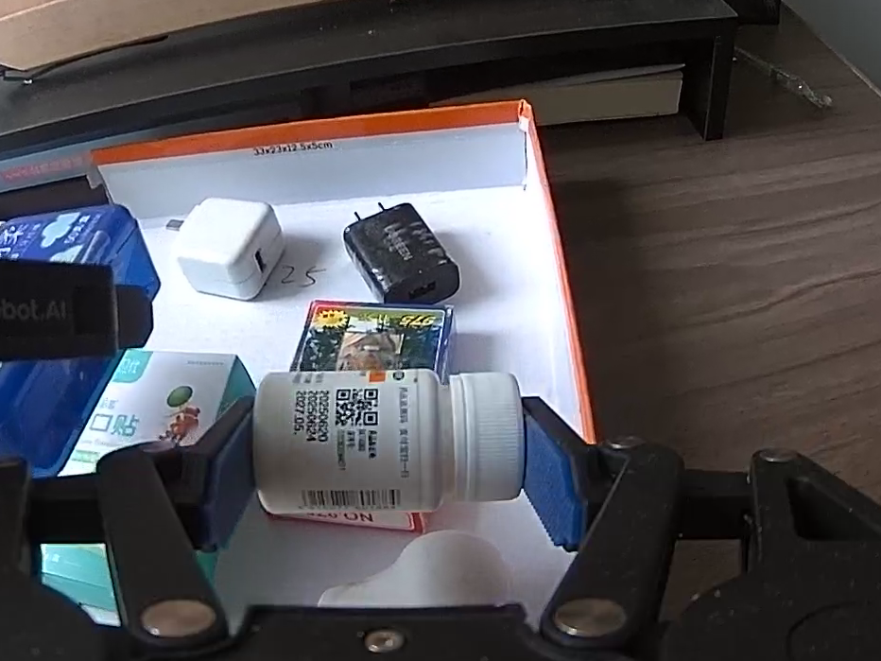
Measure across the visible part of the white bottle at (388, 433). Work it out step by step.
True size ≈ 2.6 cm
Endpoints: (387, 372), (390, 510)
Size in pixels = √((390 − 387)² + (510 − 372)²) = 138 px
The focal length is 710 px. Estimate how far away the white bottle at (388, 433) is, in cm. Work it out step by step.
Distance from the camera = focal length × true size ÷ size in pixels = 710 × 2.6 ÷ 138 = 13.4 cm
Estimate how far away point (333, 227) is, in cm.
34.2
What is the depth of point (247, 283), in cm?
30.8
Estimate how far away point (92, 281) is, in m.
0.12
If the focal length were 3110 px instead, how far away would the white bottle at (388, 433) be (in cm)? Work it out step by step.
Distance from the camera = focal length × true size ÷ size in pixels = 3110 × 2.6 ÷ 138 = 58.6 cm
